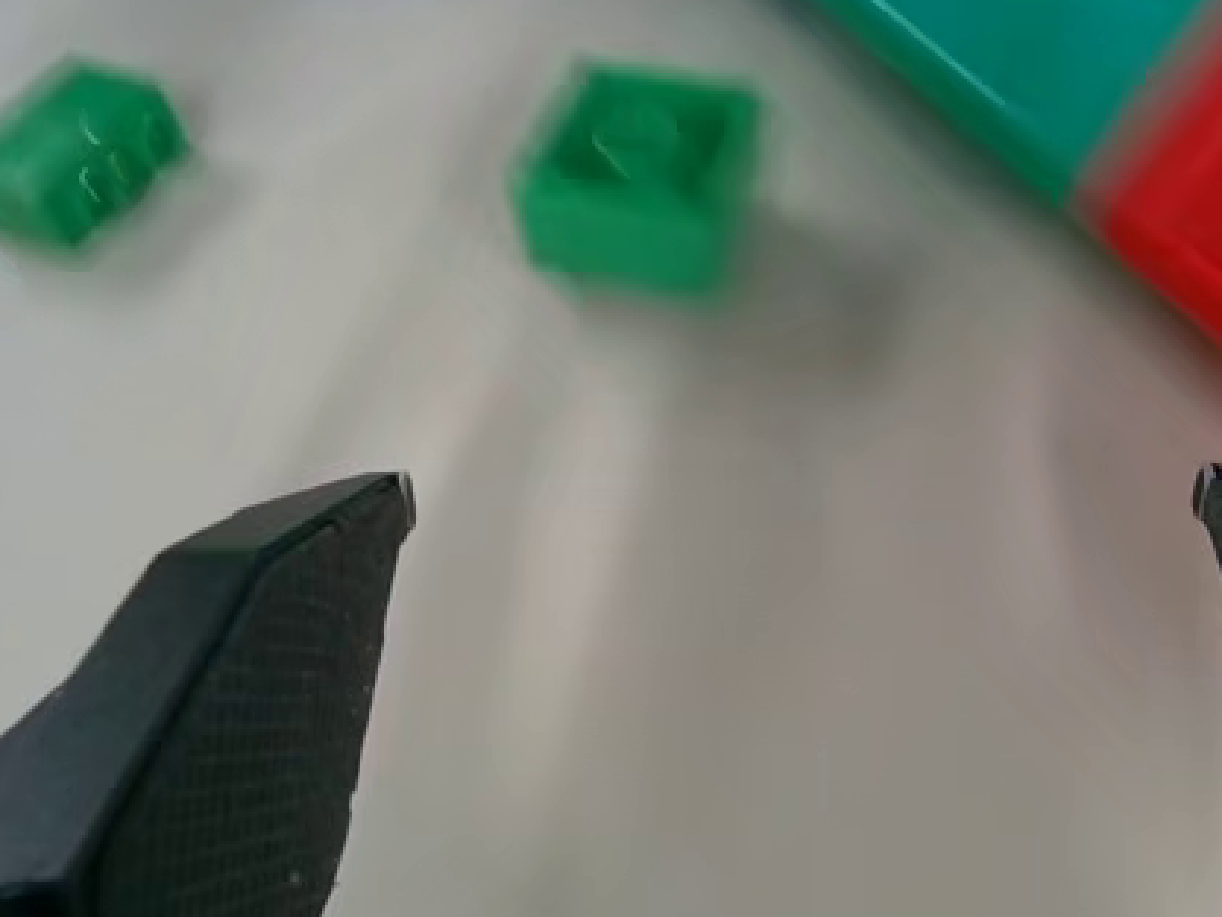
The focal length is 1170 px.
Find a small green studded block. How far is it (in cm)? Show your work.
Position in the image: (637, 165)
Endpoints: (523, 159), (745, 199)
Size in pixels = √((745 − 523)² + (199 − 159)²) = 226 px
Real size ≈ 3.5 cm
Distance = focal length × real size ÷ size in pixels = 1170 × 3.5 ÷ 226 = 18.1 cm
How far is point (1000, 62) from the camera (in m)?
0.174
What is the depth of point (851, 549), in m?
0.155
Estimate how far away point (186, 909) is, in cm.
6.1
